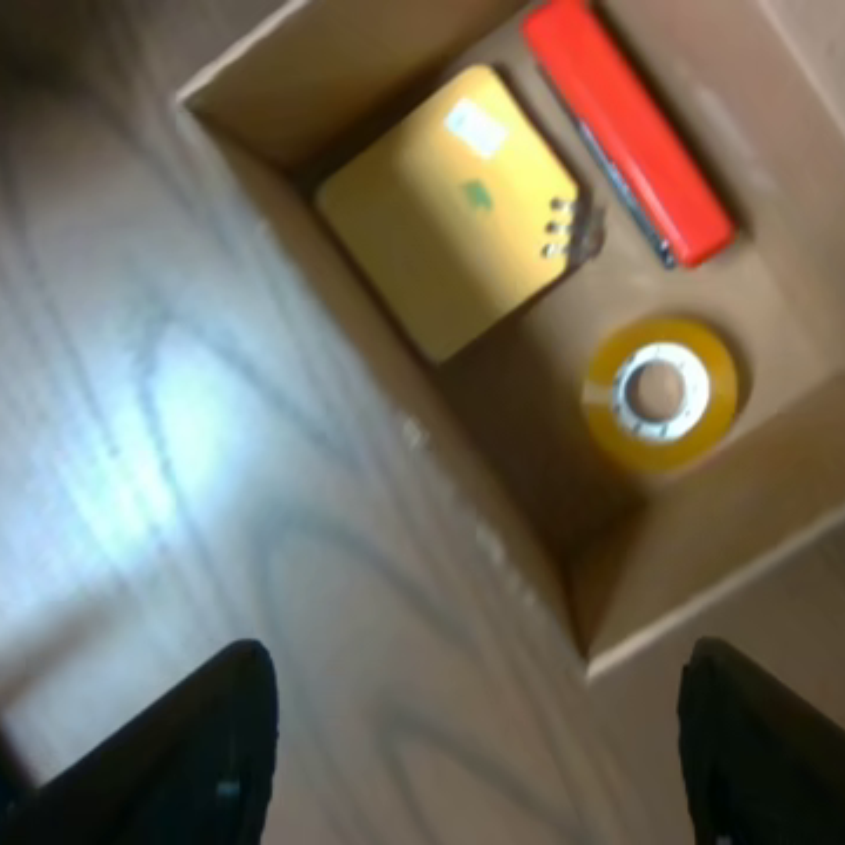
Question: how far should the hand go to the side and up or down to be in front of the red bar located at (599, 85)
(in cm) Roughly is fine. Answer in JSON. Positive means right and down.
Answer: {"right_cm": 4, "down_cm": -7}

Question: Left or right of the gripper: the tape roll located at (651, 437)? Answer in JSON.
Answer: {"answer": "right"}

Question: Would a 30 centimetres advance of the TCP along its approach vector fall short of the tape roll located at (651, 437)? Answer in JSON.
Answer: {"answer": false}

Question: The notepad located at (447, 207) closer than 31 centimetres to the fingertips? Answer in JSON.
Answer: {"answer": true}

